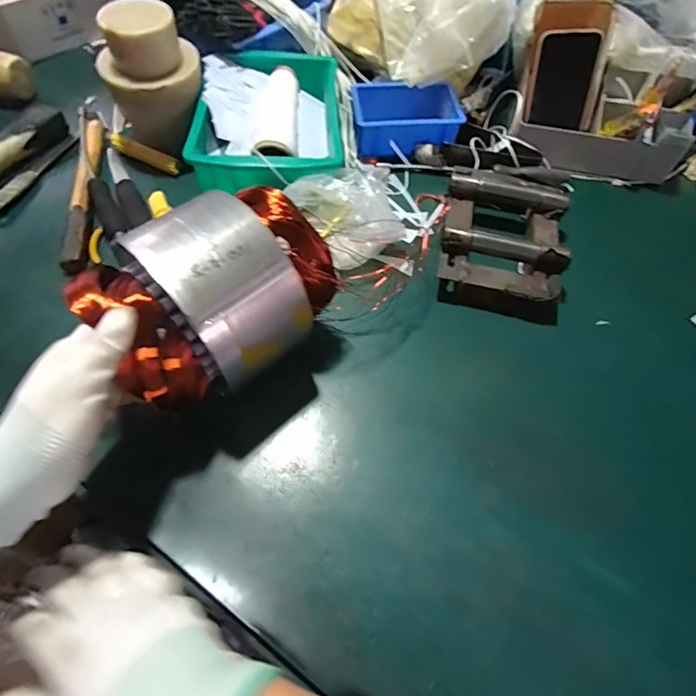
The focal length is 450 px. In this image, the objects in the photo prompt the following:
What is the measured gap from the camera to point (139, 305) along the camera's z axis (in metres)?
0.324

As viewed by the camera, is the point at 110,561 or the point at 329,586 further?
the point at 329,586

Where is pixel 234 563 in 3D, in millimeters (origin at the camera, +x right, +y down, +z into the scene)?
(-89, 170, 355)

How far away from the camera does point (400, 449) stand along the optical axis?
0.417 metres

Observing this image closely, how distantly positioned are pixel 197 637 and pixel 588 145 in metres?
0.701

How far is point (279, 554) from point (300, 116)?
514 mm

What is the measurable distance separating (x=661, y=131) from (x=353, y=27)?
1.464ft

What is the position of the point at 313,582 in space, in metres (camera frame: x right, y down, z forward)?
(-0.027, 0.184, 0.352)

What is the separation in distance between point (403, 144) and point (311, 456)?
0.443 meters

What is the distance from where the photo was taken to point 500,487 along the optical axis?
0.407m

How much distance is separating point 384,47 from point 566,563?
65.9cm

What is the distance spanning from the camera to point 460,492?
398 mm

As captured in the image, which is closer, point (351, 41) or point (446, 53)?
point (446, 53)

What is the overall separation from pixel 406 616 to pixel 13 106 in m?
0.813

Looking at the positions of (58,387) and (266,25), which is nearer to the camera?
(58,387)

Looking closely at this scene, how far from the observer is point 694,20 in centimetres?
83.7

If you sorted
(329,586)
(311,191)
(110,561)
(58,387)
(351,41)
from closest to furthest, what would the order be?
(58,387)
(110,561)
(329,586)
(311,191)
(351,41)

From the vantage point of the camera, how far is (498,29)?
0.592 m

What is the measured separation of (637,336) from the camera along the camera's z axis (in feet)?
1.692

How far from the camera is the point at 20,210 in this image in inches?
21.56

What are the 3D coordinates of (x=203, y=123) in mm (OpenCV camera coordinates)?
(-172, -268, 538)

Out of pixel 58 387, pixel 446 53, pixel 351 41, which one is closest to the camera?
pixel 58 387

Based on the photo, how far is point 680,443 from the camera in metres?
0.454
